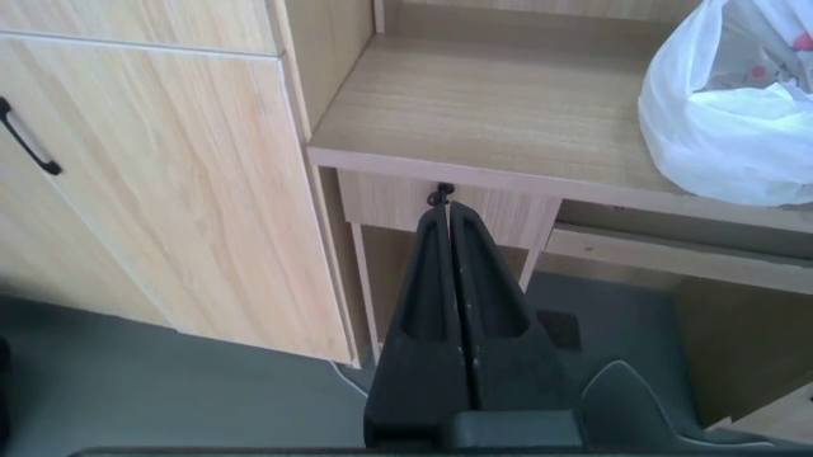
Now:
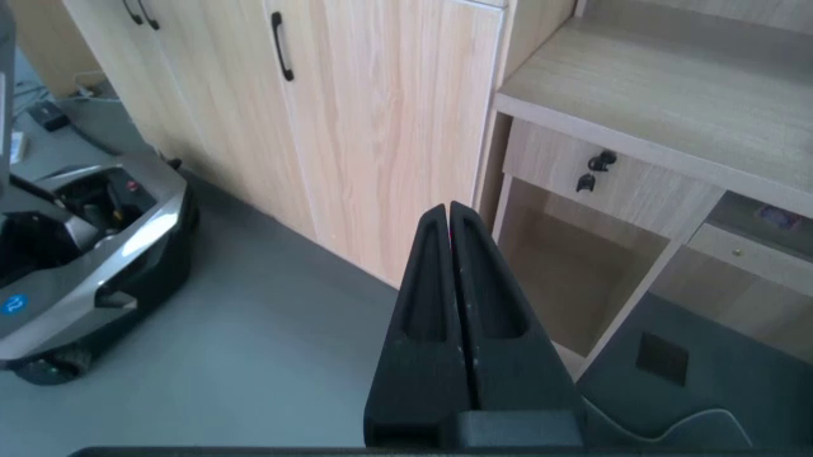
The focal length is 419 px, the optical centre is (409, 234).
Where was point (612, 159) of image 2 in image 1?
[450, 190]
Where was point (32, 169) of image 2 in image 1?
out of view
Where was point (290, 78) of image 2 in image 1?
[56, 170]
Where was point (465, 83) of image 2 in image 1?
[269, 142]
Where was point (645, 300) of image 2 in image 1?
[529, 277]
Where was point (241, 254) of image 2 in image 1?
[84, 373]
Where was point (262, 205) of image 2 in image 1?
[93, 308]
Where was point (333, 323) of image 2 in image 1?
[221, 418]
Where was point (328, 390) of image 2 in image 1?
out of view
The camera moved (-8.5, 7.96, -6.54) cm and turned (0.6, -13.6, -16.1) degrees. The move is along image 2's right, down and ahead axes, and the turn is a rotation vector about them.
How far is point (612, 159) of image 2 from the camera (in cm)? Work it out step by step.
In image 1: (450, 190)
Lens distortion: small
Corrected for the turn = (450, 190) rotated by (-0.6, 13.6, 16.1) degrees = (564, 220)
Shift in y = 220 - 159 = 61 px
Pixels from centre = 220 - 234 = -14 px
Depth = (focal length * move down - pixels from centre * move ahead) / shift = (419 * 7.96 - (-14) * (-6.54)) / 61 = (3335.24 - 91.56) / 61 = 3243.68 / 61 = 53.2 cm
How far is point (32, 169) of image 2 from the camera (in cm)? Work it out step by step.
In image 1: out of view, so can't triangulate
Estimated depth: about 118.5 cm
